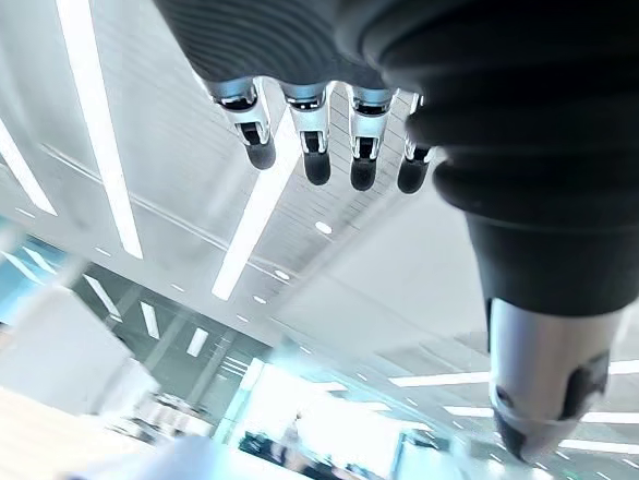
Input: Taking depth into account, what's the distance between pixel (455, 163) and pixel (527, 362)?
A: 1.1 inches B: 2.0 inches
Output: B
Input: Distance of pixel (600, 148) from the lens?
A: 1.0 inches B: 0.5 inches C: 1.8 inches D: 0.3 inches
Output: C
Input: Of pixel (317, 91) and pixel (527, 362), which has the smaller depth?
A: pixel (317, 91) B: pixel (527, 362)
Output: B
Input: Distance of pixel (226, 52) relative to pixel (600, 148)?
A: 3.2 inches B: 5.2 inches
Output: A
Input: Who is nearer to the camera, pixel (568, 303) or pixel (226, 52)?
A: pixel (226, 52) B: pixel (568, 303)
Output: B
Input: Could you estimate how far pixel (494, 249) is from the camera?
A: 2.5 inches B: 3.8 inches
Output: A
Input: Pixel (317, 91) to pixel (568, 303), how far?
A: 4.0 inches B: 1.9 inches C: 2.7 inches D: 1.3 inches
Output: A
